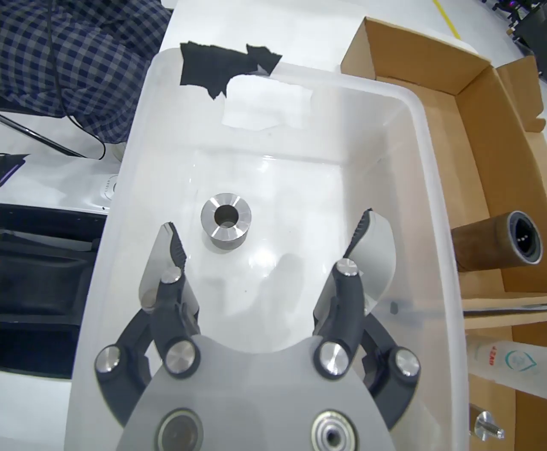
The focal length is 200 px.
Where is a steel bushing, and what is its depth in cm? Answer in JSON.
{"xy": [226, 220], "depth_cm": 16.5}
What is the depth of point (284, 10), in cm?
31.3
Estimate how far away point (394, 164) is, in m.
0.163
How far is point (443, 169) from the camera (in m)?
0.257
